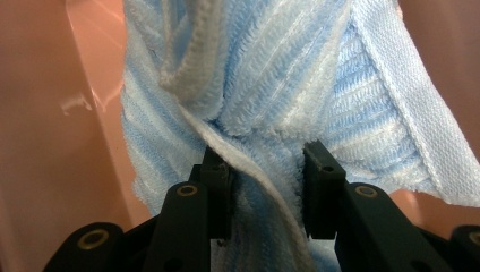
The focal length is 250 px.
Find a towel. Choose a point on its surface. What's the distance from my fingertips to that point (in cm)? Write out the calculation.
Where the fingertips would meet: pixel (261, 152), depth ≈ 11.4 cm
Towel: pixel (266, 102), depth ≈ 8.5 cm
Ahead = object depth − fingertip depth = 8.5 − 11.4 = -2.9 cm
Right of the fingertips ≈ 0.0 cm
Down from the fingertips ≈ -1.9 cm
Total distance = √(ahead² + right² + down²) = √((-2.9)² + 0.0² + (-1.9)²) = 3.5 cm
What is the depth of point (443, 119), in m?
0.086
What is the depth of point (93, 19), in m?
0.161
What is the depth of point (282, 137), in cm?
8.7
